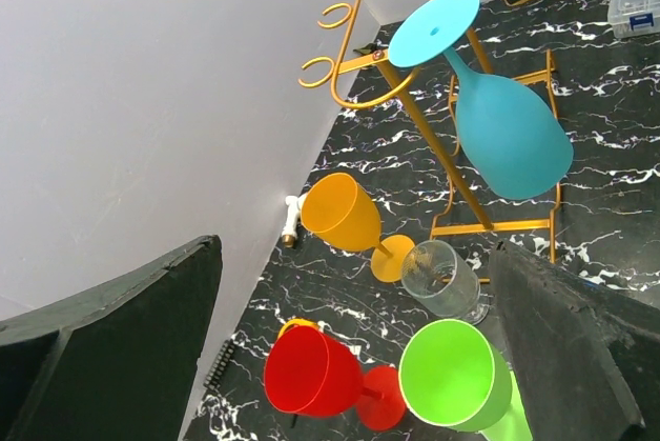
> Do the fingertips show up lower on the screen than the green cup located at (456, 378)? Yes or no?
No.
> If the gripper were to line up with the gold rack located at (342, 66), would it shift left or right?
Easy: left.
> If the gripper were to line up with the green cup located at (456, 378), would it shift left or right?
Easy: right.
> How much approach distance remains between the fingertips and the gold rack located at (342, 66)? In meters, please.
The gold rack located at (342, 66) is 0.234 meters ahead.
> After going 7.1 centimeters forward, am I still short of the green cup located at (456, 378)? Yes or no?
no
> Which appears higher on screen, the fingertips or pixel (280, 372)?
The fingertips are higher in the frame.
